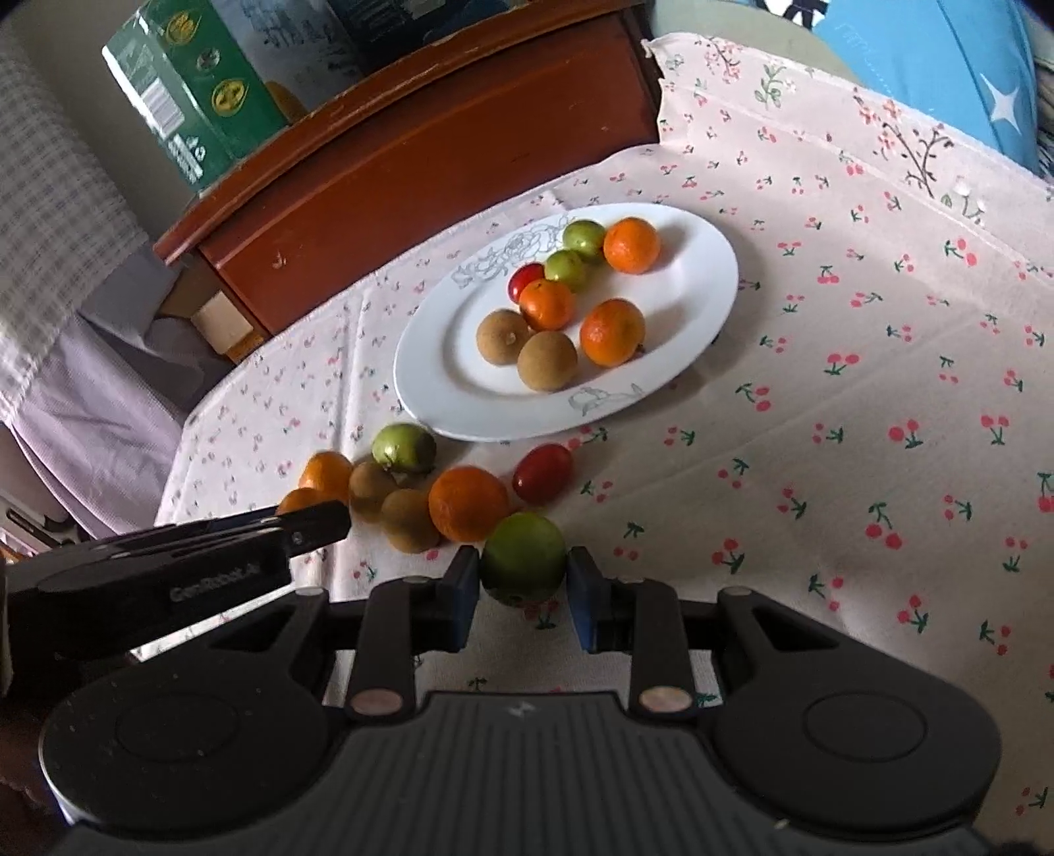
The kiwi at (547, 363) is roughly 3 centimeters across.
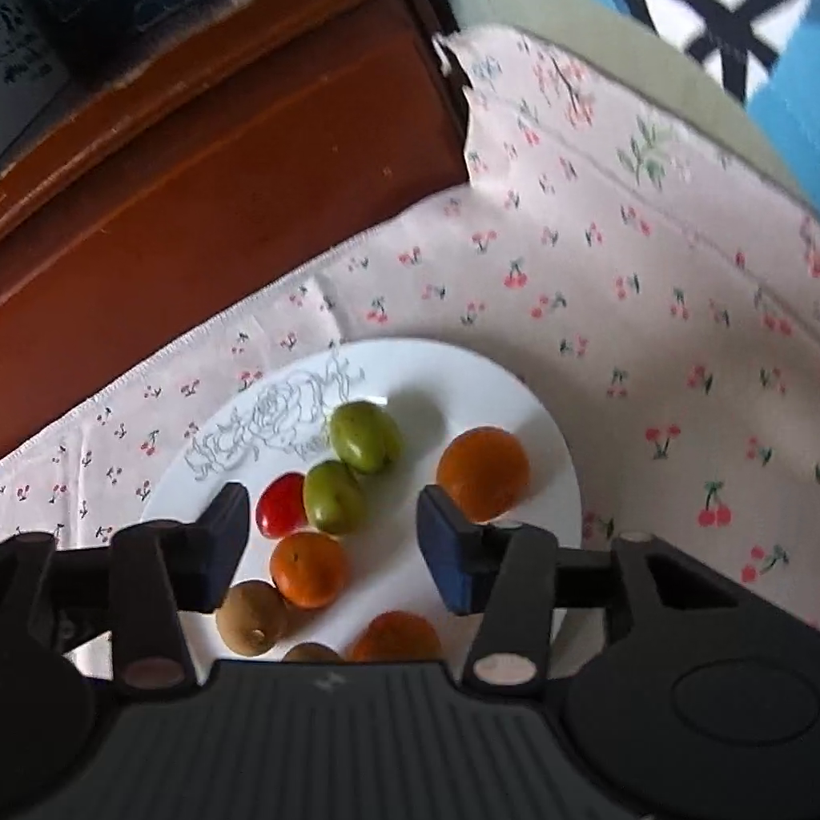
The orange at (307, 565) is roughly 3 centimeters across.
